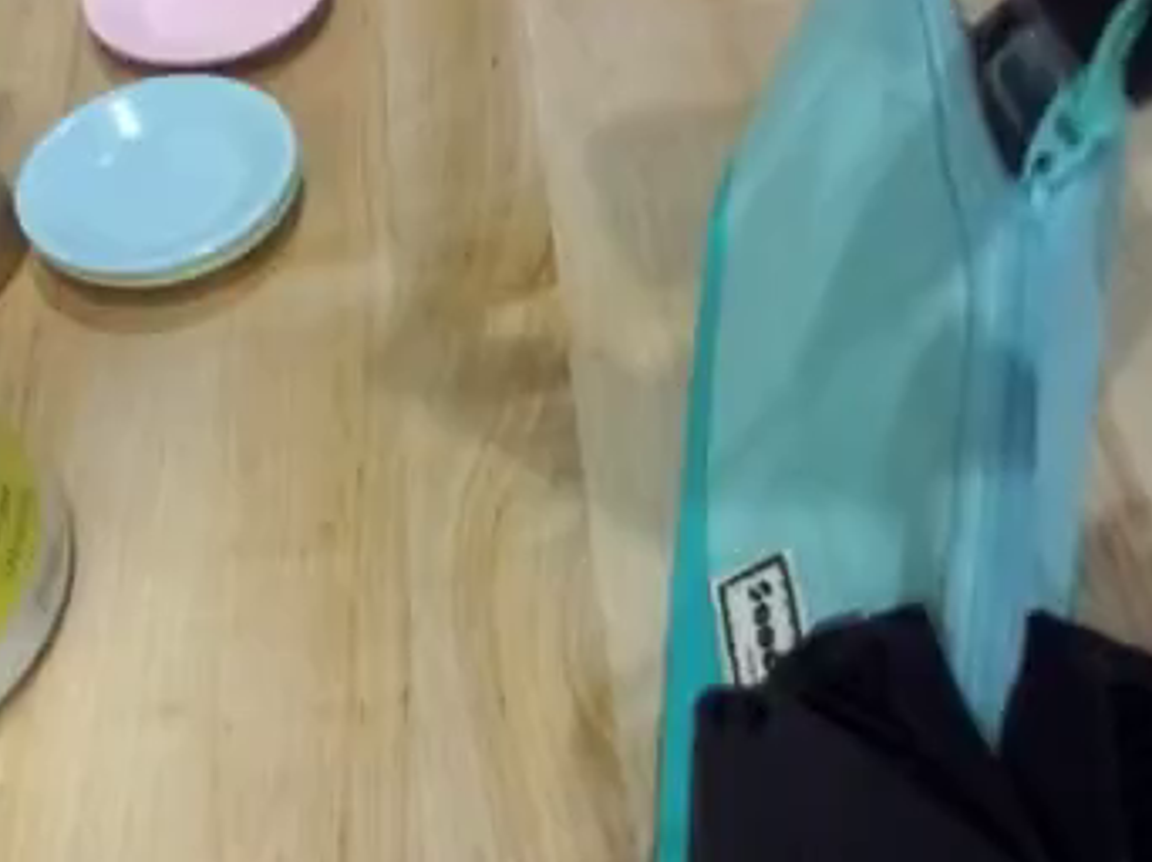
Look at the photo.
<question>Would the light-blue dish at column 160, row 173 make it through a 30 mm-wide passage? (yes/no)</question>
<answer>no</answer>
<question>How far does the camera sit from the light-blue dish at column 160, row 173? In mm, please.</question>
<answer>Depth: 354 mm.</answer>
